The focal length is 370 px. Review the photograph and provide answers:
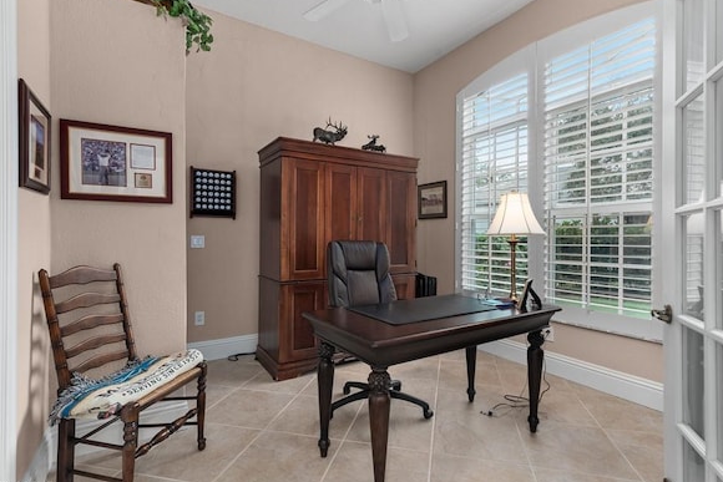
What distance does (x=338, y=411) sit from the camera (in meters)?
2.45

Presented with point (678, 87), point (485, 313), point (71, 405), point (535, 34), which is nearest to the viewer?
point (678, 87)

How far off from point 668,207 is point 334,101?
3367mm

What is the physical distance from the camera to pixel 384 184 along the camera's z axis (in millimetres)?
3542

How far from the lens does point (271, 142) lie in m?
3.38

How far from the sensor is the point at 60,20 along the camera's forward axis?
1.86 meters

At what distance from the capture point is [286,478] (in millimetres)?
1764

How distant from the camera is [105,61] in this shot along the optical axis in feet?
6.47

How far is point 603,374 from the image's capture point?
268 cm

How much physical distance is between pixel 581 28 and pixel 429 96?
5.97ft

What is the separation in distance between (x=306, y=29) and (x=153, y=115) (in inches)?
84.0

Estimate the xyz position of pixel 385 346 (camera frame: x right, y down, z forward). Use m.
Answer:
(0.10, 0.43, 1.50)

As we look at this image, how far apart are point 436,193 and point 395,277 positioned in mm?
1218

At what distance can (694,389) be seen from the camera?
1174mm

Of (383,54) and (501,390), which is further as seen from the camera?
(383,54)

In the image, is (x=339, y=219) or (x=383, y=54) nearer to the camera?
(x=339, y=219)

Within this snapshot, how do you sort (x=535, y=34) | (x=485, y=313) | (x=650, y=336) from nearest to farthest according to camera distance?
(x=485, y=313) < (x=650, y=336) < (x=535, y=34)

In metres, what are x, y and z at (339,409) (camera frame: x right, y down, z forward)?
(-0.14, 1.13, 2.48)

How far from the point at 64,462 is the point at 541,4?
4.33 meters

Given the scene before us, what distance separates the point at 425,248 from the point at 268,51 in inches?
107

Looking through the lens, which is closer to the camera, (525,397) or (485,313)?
(485,313)

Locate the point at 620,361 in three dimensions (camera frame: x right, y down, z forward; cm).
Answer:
(185, 86, 261)

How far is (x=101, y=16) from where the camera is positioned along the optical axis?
1961 millimetres
